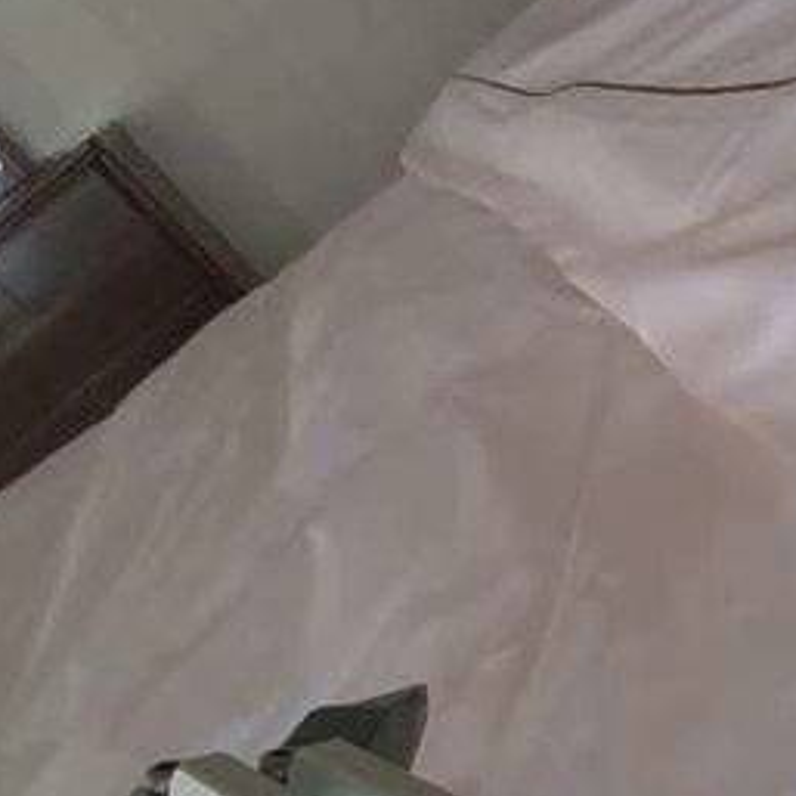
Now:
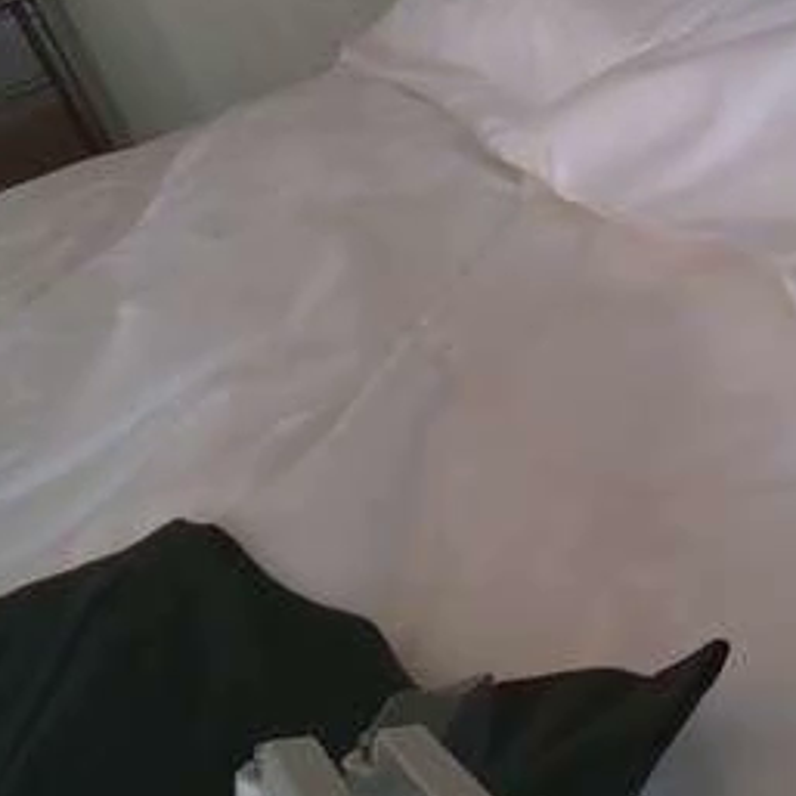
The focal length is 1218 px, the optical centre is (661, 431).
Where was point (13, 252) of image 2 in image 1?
[192, 460]
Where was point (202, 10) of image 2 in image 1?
[256, 106]
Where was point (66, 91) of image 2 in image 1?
[163, 227]
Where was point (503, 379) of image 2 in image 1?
[656, 608]
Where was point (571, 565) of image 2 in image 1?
out of view
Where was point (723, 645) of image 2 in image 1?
out of view
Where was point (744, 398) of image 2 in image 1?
out of view
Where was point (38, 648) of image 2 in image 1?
out of view
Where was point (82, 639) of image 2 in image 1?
out of view
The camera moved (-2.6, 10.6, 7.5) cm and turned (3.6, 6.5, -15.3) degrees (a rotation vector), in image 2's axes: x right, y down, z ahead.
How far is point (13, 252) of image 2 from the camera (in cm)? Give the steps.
In image 1: (192, 460)
Lens distortion: small
Without the rotation = (192, 460) rotated by (-3.6, -6.5, 15.3) degrees = (26, 389)
Disparity in y = 389 - 252 = 137 px
Pixels from centre = 389 - 431 = -42 px
Depth = (focal length * move down - pixels from centre * move ahead) / disparity = (1218 * 10.6 - (-42) * 7.5) / 137 = (12910.8 - (-315)) / 137 = 13225.8 / 137 = 96.5 cm
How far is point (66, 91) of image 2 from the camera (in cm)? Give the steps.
In image 1: (163, 227)
Lens distortion: small
Without the rotation = (163, 227) rotated by (-3.6, -6.5, 15.3) degrees = (68, 148)
Disparity in y = 148 - 91 = 57 px
Pixels from centre = 148 - 431 = -283 px
Depth = (focal length * move down - pixels from centre * move ahead) / disparity = (1218 * 10.6 - (-283) * 7.5) / 57 = (12910.8 - (-2122.5)) / 57 = 15033.3 / 57 = 263.7 cm
